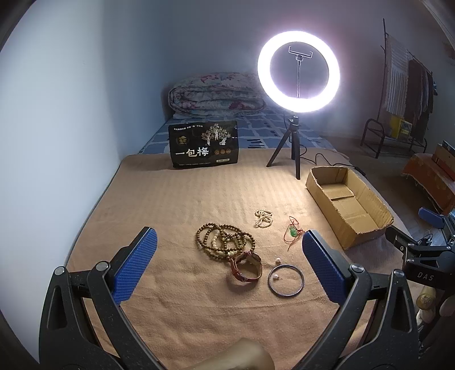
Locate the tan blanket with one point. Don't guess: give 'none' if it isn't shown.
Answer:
(181, 199)
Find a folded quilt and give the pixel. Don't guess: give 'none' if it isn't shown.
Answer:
(216, 92)
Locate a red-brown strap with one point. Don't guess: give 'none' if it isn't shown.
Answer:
(246, 266)
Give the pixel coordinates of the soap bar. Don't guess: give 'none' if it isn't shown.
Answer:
none
